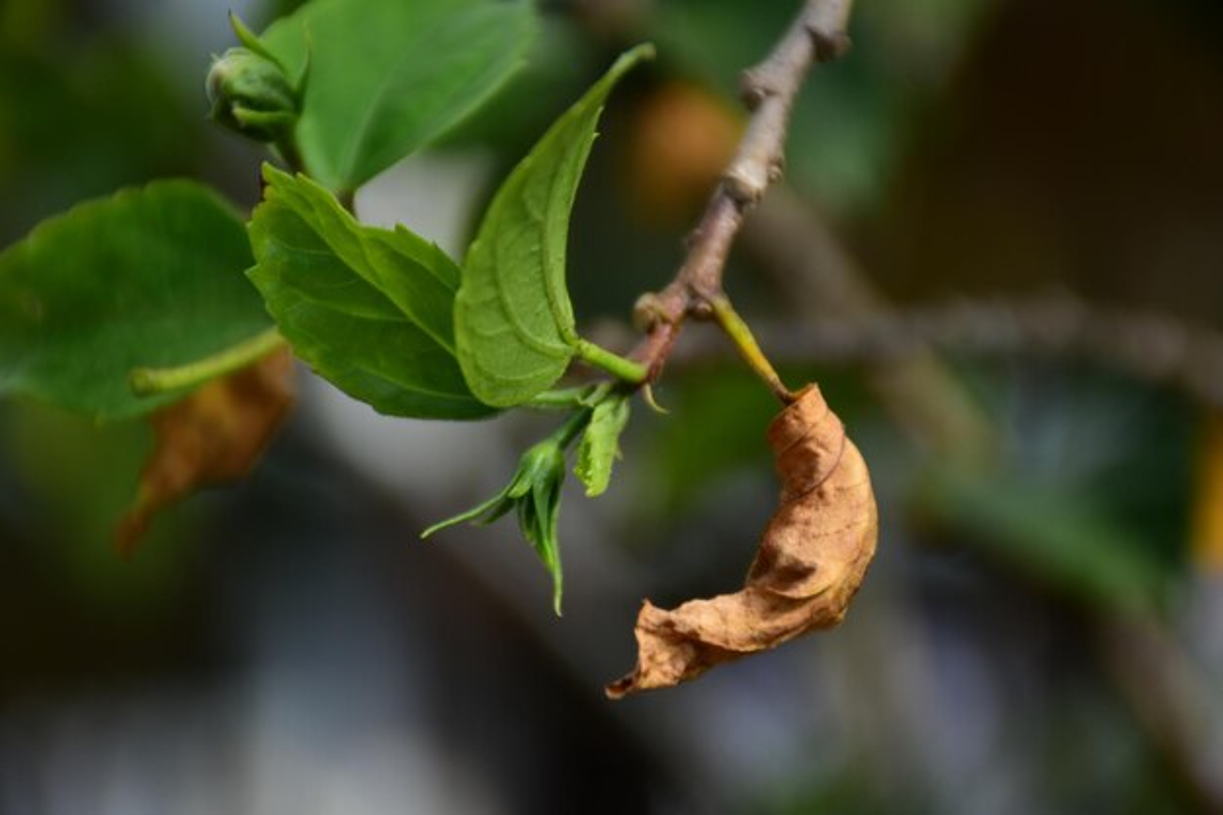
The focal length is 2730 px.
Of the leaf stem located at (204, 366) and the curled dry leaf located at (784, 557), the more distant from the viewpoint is the leaf stem.
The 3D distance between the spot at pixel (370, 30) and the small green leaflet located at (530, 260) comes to 3.7 inches.
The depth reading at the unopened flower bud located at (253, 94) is 14.8 inches.
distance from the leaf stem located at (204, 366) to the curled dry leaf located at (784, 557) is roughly 3.9 inches
